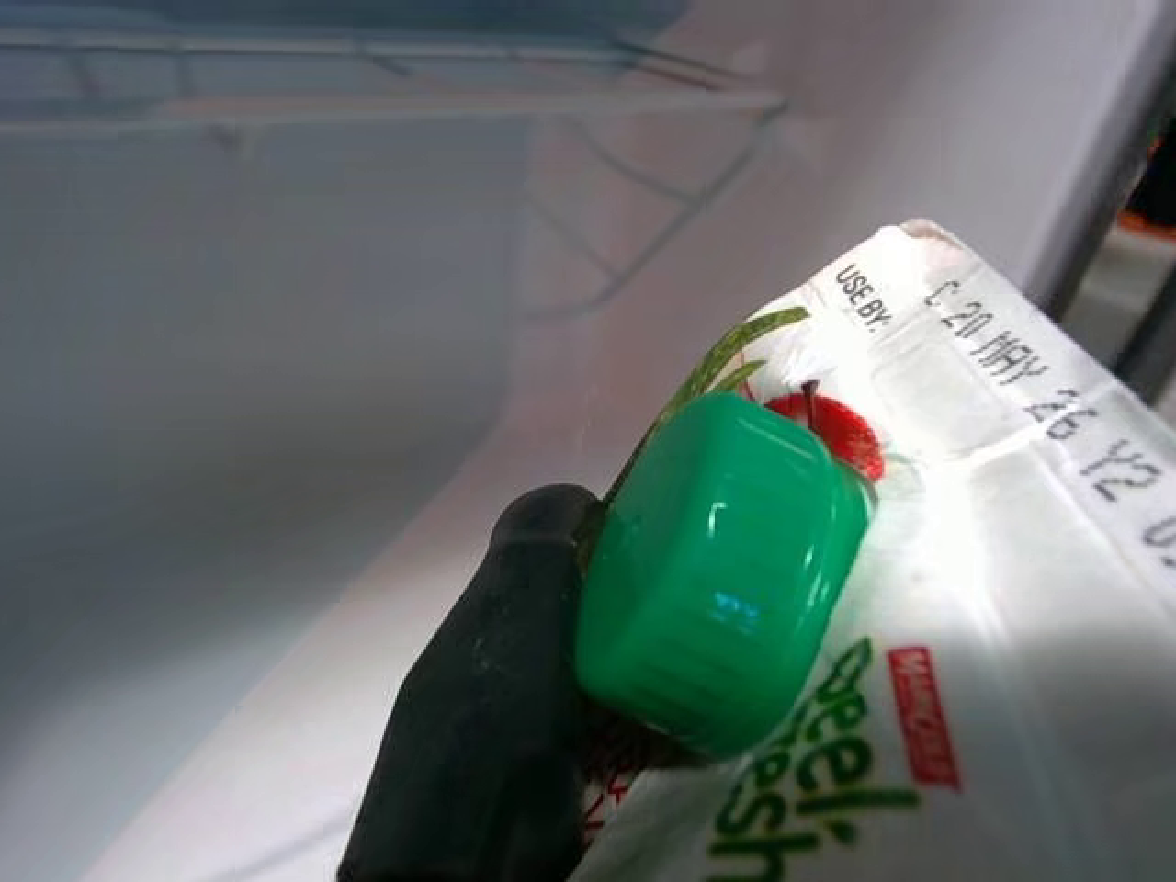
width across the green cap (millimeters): 22
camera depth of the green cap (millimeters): 61
